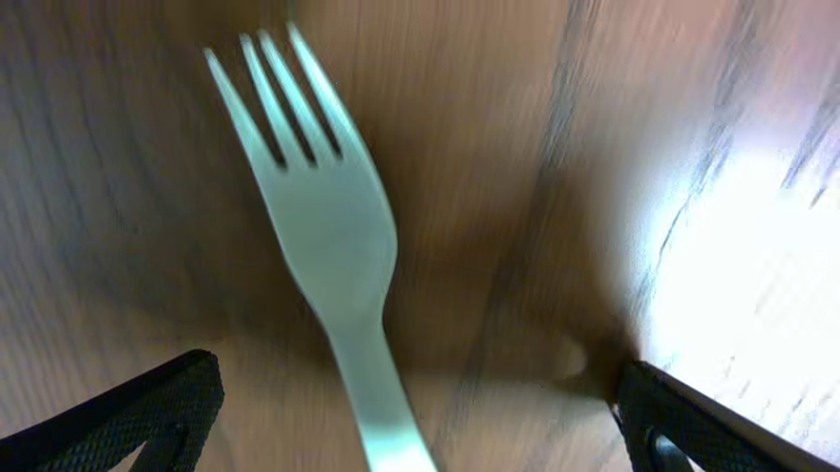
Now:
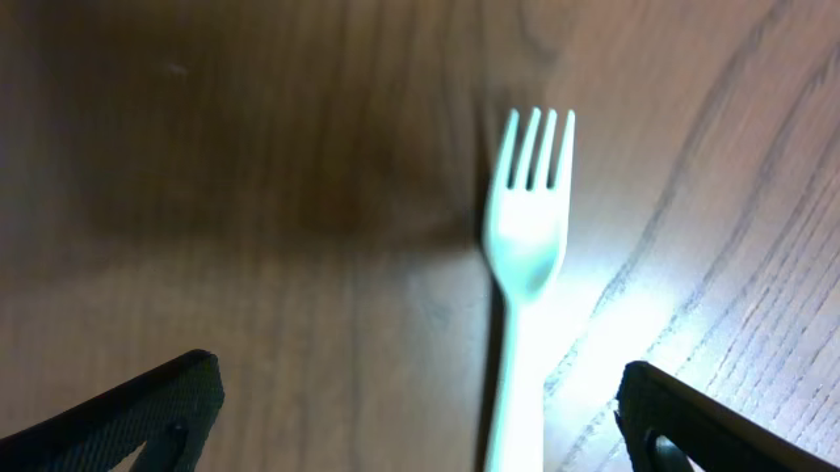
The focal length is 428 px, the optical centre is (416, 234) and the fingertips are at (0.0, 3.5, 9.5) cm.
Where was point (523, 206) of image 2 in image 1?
[309, 189]
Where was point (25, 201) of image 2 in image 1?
out of view
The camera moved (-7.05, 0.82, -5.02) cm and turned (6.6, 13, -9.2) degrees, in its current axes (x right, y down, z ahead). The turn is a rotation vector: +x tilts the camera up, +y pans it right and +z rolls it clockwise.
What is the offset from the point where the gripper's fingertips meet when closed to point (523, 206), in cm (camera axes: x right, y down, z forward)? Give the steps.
Same point in image 1: (309, 189)
Lens distortion: small
Corrected for the turn = (309, 189) rotated by (-6.6, -13, 9.2) degrees = (205, 211)
Disparity in x = 205 - 523 = -318 px
Pixels from centre = 205 - 416 = -211 px
Depth = (focal length * move right - pixels from centre * move ahead) / disparity = (428 * (-7.05) - (-211) * (-5.02)) / (-318) = (-3017.4 - 1059.22) / (-318) = -4076.62 / (-318) = 12.8 cm
Right of the camera = (x - centre x) * depth / focal length = (523 - 416) * 12.8 / 428 = 3.2 cm
Down from the camera = (y - centre y) * depth / focal length = (206 - 234) * 12.8 / 428 = -0.8 cm
From the fingertips = (right, down, depth) - fingertips = (3.2, -0.8, 12.8) - (0.0, 3.5, 9.5) = (3.2, -4.3, 3.3) cm
If I closed now, would that point be between the fingertips? no
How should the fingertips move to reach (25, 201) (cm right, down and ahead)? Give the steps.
Same point in image 1: out of view, so can't triangulate
Estimated depth ≈ 12.9 cm
Right of the camera = (x - centre x) * depth / focal length = (25 - 416) * 12.9 / 428 = -11.8 cm
Down from the camera = (y - centre y) * depth / focal length = (201 - 234) * 12.9 / 428 = -1.0 cm
From the fingertips = (right, down, depth) - fingertips = (-11.8, -1.0, 12.9) - (0.0, 3.5, 9.5) = (-11.8, -4.5, 3.4) cm
If I closed now, would that point be between the fingertips? no
